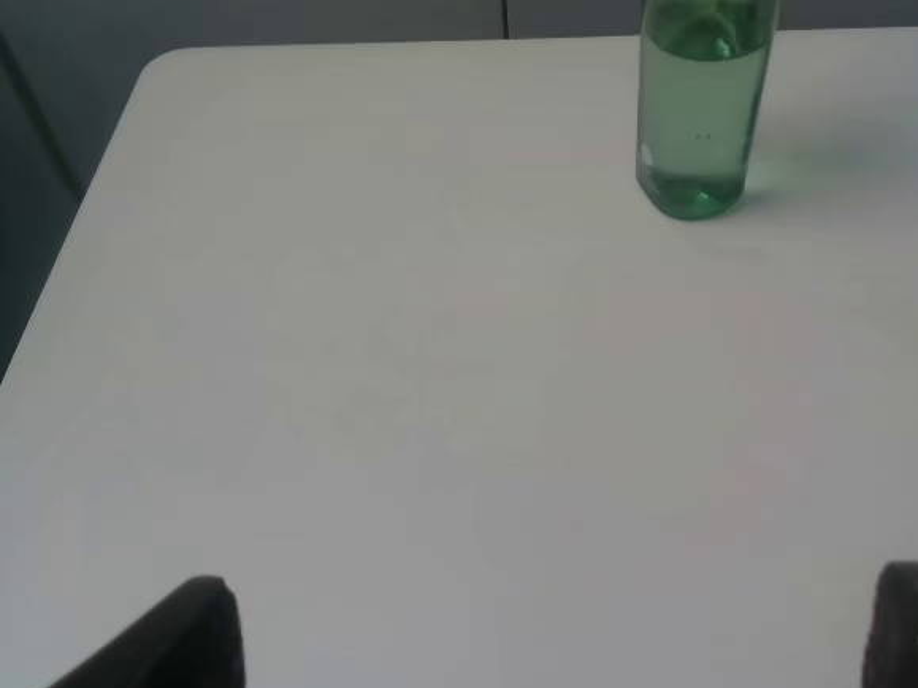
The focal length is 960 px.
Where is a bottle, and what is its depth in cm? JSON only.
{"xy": [703, 102], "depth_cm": 47.6}
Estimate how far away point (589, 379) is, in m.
0.477
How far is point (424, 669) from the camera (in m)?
0.387
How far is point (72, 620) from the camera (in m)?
0.406
